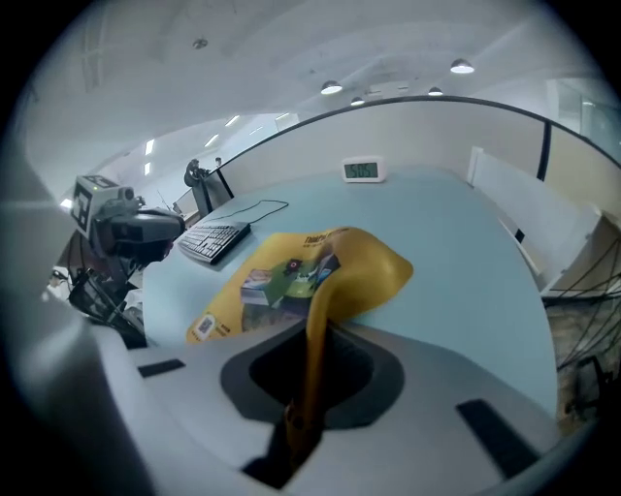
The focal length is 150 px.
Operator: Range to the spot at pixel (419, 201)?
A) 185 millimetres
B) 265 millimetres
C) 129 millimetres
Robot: B)
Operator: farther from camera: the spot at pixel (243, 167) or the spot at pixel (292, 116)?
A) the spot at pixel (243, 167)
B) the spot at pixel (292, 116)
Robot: B)
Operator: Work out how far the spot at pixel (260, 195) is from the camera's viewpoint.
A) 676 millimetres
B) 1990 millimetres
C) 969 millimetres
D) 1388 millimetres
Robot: A)
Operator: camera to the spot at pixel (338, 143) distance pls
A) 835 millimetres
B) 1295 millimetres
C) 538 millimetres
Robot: C)
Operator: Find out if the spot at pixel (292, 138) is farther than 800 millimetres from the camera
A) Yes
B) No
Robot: B)
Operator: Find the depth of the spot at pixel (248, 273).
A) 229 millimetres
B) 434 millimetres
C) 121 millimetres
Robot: A)
